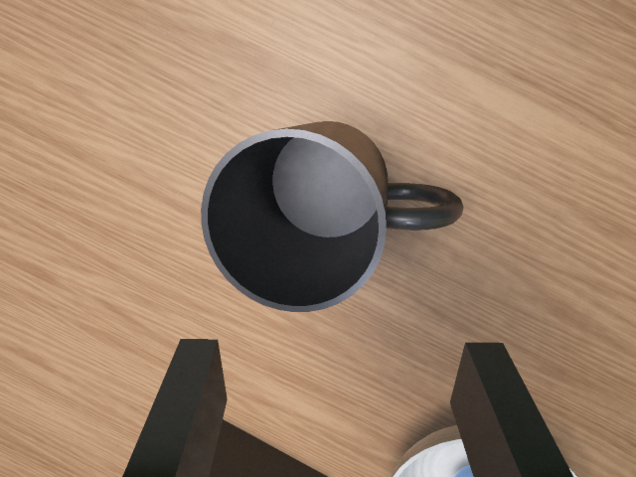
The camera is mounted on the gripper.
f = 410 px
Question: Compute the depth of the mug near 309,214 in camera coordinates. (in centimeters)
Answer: Approximately 27.4 cm.

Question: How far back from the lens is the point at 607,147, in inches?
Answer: Around 9.3 in.

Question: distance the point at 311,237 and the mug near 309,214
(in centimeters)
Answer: Approximately 1.5 cm.

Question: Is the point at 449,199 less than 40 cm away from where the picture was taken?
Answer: yes

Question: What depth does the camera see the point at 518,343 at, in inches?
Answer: Its depth is about 11.1 in.

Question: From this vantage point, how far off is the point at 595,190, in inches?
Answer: 9.6 in or so.

